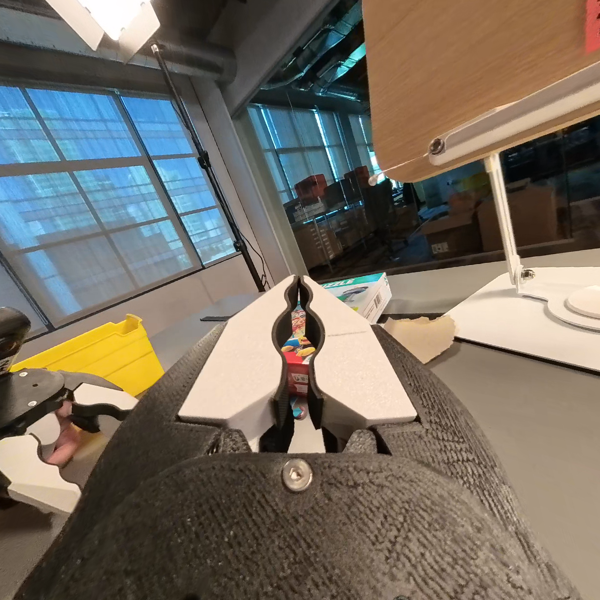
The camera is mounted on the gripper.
1. Which has the larger distance to the camera, the spot at (587, 569) or the spot at (24, 498)?
spot at (24, 498)
2. Range to the spot at (265, 170) in meters? Number only.
3.54
3. What is the distance between the camera and the spot at (517, 483) in meters? Number only.
0.12
4. Estimate the true distance between the spot at (517, 483) and the spot at (265, 170). Give it in meters. Number only.
3.96
5. Which is the more faraway one, the spot at (210, 194) or the spot at (431, 249)?
spot at (210, 194)
6. How far away from the viewer does the spot at (107, 180) sit in meters? Number only.
2.61
7. How far from the spot at (431, 249) is the spot at (587, 569) in meters? Number only.
3.09
